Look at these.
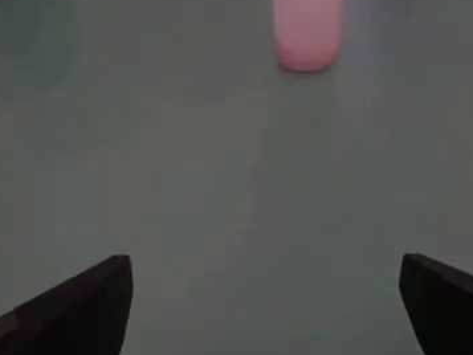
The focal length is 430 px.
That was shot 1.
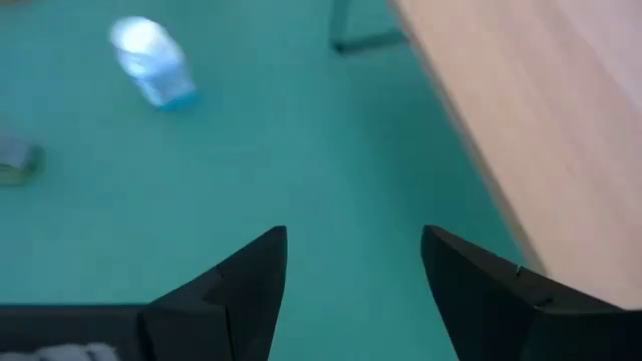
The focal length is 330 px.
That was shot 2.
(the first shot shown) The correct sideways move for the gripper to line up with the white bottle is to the right.
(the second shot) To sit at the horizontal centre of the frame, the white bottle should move right.
